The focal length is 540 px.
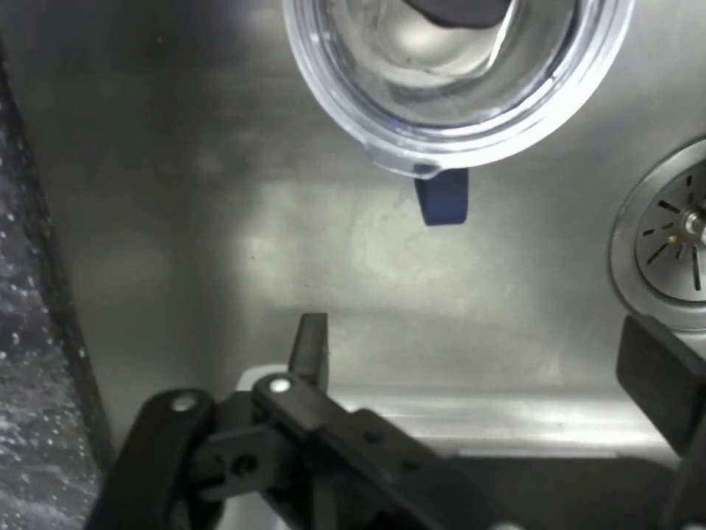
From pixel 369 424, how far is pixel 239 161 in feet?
0.649

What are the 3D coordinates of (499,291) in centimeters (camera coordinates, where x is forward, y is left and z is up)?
(29.5, -8.1, -1.4)

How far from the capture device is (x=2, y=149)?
0.395 feet

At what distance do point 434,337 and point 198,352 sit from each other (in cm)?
13.1

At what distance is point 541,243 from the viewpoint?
0.280 metres

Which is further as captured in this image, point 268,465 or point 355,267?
point 355,267

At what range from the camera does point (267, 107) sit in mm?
255

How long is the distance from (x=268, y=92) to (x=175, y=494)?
204 millimetres

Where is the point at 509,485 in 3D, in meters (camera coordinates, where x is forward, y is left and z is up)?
(0.077, -0.023, -0.032)

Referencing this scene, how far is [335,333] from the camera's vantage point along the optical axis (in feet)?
1.023

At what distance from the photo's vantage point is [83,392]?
0.154m

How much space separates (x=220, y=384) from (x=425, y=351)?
0.118 m

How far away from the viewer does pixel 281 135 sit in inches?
10.27

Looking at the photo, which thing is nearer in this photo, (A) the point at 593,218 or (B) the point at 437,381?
(A) the point at 593,218

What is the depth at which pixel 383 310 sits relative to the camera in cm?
30.4

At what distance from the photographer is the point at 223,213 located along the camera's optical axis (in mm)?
276

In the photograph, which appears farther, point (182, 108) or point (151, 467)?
point (182, 108)

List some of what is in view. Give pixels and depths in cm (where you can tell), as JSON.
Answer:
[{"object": "steel sink", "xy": [362, 258], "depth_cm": 28.9}, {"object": "round clear lid", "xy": [454, 84]}]
